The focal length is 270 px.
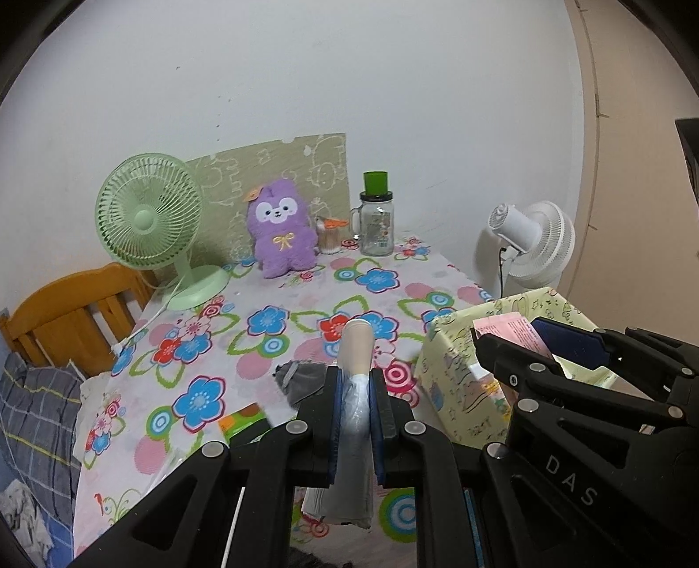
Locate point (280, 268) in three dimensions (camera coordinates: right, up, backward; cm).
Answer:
(-14.4, 3.2, -55.8)

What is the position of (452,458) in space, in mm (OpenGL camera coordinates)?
(27, -46, -57)

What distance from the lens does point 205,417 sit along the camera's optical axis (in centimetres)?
27.2

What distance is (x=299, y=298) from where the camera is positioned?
48.7 centimetres

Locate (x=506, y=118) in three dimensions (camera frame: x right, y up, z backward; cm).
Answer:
(50.6, 55.2, -65.7)

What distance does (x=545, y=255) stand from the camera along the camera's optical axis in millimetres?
619

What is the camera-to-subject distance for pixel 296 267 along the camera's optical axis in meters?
0.570

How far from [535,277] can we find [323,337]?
642 millimetres

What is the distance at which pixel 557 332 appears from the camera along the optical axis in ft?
0.388

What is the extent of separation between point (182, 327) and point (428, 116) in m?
0.769

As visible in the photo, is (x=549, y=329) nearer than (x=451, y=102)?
Yes

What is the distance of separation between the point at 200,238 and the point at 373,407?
668mm

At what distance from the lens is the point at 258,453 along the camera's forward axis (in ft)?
0.193

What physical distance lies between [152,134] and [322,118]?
41.8 centimetres

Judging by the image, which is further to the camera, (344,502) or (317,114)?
(317,114)

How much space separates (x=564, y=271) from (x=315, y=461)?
1.426 m

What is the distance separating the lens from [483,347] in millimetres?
124

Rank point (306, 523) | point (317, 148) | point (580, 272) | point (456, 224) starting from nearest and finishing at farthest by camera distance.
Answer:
1. point (306, 523)
2. point (317, 148)
3. point (456, 224)
4. point (580, 272)

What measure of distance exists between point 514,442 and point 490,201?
0.906 meters

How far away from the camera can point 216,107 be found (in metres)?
0.475

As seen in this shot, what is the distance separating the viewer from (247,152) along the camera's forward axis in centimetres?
55.4

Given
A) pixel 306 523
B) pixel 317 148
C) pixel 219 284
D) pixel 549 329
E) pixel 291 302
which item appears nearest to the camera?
pixel 549 329
